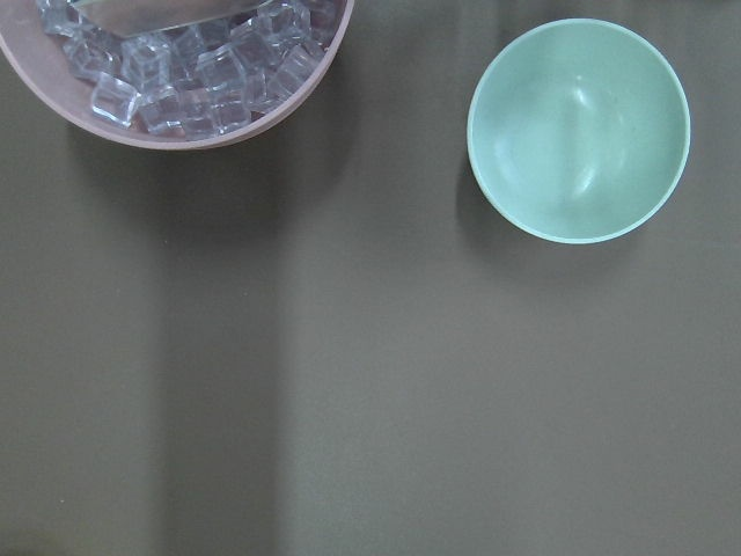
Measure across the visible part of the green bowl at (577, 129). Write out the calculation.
Physical size ≈ 13.8 cm
Opposite edges: (467, 131), (690, 131)
Apparent size = 690 - 467 = 223 px
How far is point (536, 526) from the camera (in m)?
0.389
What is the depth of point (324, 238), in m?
0.381
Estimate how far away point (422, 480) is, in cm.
38.7
